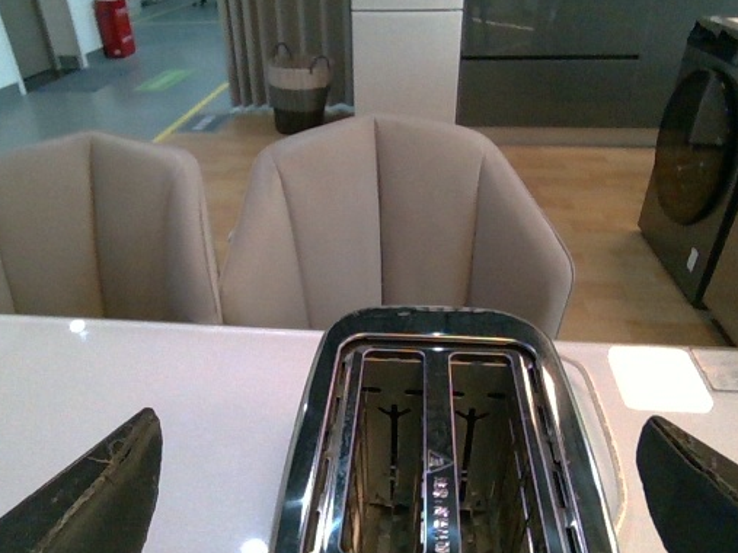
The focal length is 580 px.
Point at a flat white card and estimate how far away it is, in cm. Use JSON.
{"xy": [655, 376], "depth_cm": 63.5}
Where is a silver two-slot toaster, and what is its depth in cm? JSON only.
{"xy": [446, 479], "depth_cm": 27.6}
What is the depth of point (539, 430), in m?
0.31
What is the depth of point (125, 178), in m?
0.83
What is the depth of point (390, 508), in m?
0.45
